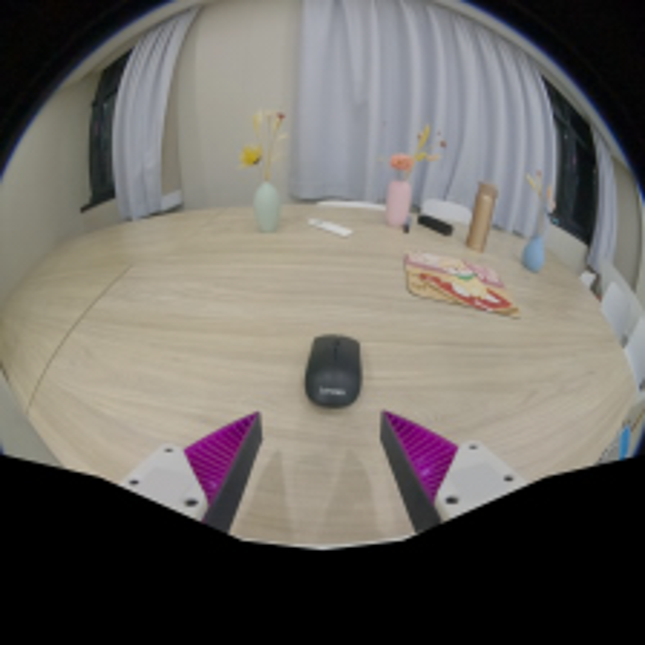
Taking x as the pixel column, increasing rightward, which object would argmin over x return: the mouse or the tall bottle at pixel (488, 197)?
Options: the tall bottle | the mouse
the mouse
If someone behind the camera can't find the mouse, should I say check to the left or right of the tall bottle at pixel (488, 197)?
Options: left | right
left
